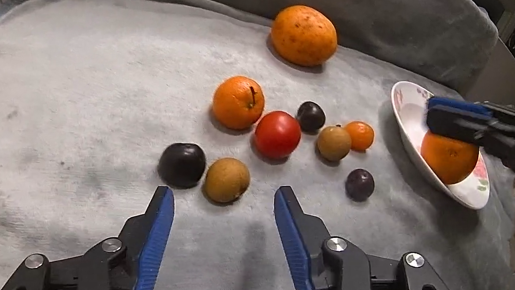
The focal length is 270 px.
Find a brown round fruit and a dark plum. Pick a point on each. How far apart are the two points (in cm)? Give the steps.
Brown round fruit: pixel (226, 179), depth: about 14.2 cm
Dark plum: pixel (182, 164), depth: about 14.4 cm
Difference in the image plane: about 2.5 cm
Depth difference = 14.4 - 14.2 = 0.2 cm
Total distance = sqrt(difference in the image plane^2 + depth difference^2) = sqrt(2.5^2 + 0.2^2) = 2.5 cm
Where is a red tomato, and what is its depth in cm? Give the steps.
Pixel: (277, 134)
Opposite edges: (257, 123), (294, 150)
Size in the image = sqrt((294 - 257)^2 + (150 - 123)^2) = 46 px
Real size: about 3.1 cm
Depth = focal length * real size / size in the image = 270 * 3.1 / 46 = 18.2 cm
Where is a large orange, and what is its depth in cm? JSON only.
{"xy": [304, 35], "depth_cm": 24.8}
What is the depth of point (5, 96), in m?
0.15
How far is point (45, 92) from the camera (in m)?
0.16
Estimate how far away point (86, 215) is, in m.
0.12
